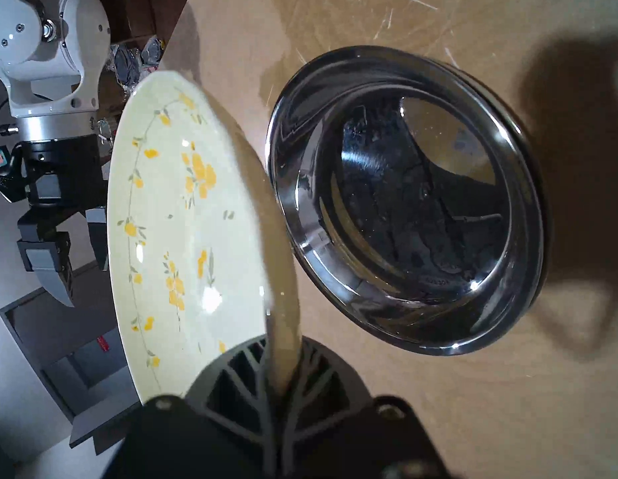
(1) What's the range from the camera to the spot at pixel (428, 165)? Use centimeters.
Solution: 19.7 cm, roughly.
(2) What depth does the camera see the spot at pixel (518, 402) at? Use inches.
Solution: 8.9 in, roughly.
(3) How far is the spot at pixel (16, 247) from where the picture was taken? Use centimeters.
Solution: Close to 275.1 cm.
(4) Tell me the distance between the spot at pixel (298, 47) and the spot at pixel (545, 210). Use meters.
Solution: Approximately 0.204 m.
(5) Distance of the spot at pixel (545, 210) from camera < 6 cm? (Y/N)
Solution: N
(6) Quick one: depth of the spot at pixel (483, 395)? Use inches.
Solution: Roughly 9.9 in from the viewpoint.
